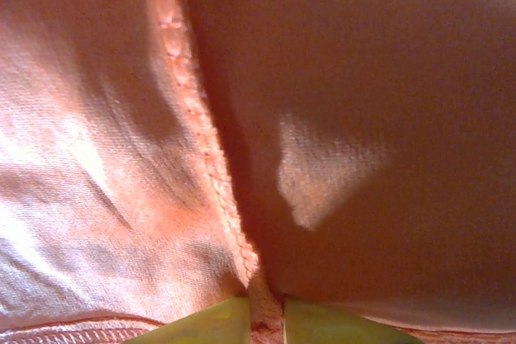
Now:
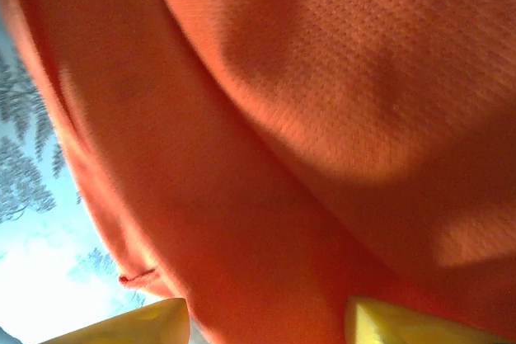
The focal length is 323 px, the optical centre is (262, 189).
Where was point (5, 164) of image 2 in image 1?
out of view
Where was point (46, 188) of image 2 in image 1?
out of view
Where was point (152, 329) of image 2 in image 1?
on the gripper
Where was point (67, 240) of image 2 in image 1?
out of view
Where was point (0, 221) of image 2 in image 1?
out of view
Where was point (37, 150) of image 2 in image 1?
out of view
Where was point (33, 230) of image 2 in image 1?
out of view
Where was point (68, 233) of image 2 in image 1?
out of view
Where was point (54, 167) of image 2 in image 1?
out of view
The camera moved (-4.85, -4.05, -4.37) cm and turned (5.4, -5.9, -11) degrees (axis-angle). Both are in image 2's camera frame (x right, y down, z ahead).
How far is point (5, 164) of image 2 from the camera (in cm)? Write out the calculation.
Same point in image 1: out of view, so can't triangulate
Depth by eye ≈ 17.8 cm
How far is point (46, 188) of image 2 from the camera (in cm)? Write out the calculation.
Same point in image 1: out of view, so can't triangulate
Depth by eye ≈ 17.3 cm
